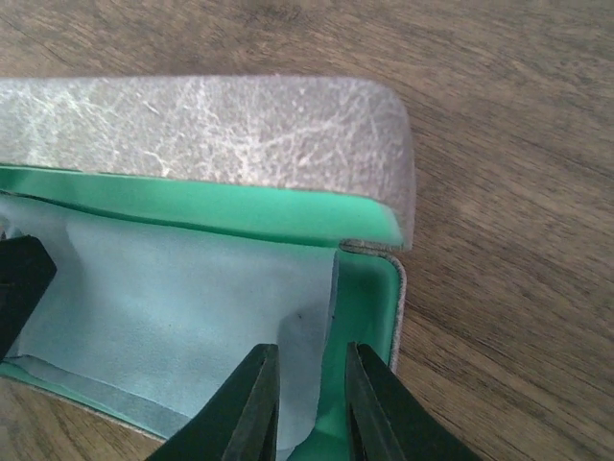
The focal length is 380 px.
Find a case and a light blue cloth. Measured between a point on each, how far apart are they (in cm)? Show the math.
Case: at (299, 160), depth ~ 4.9 cm
Light blue cloth: at (150, 312), depth ~ 11.8 cm
Offset in the image plane ~ 6.0 cm
Depth offset = 11.8 - 4.9 = 6.9 cm
Total distance = sqrt(offset in the image plane**2 + depth offset**2) = sqrt(6.0**2 + 6.9**2) = 9.1 cm
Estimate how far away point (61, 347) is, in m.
0.129
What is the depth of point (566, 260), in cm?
10.9
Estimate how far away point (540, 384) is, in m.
0.102
